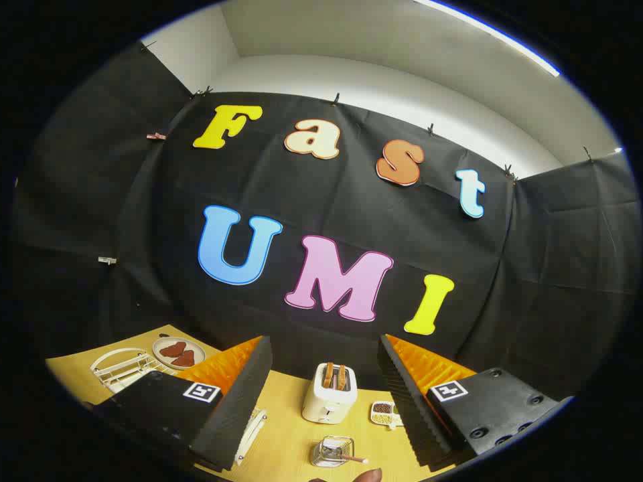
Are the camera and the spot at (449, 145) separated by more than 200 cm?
No

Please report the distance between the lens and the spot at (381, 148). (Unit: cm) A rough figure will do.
Approx. 82 cm

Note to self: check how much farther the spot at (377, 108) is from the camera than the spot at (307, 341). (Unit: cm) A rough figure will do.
Approx. 12 cm

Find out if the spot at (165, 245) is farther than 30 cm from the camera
Yes

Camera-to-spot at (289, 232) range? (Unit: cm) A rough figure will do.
Approx. 78 cm

